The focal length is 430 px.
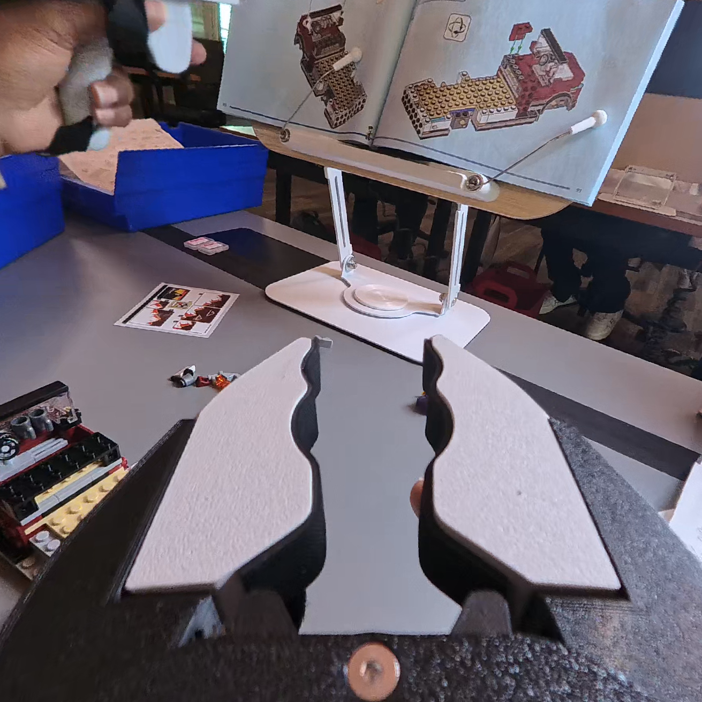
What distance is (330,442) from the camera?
298mm

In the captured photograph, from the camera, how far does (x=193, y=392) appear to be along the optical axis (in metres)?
0.330

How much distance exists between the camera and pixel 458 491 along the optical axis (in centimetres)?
7.5

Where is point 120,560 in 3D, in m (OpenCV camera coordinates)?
(-0.035, 0.032, 0.066)

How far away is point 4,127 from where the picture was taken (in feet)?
0.934

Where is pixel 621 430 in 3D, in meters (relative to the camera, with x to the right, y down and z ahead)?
(0.226, 0.067, 0.344)

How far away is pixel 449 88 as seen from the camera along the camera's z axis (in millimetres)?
326

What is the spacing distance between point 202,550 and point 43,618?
2.1 cm

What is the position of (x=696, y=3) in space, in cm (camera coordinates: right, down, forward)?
(87.6, -87.0, 108.0)

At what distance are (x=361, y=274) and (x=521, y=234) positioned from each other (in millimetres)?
3611

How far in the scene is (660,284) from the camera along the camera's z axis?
8.677ft

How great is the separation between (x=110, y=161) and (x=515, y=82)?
1.931ft

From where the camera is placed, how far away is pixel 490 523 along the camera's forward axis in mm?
69

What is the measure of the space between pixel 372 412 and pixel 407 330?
5.56 inches

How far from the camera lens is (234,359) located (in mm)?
373

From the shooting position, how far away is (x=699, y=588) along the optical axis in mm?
58
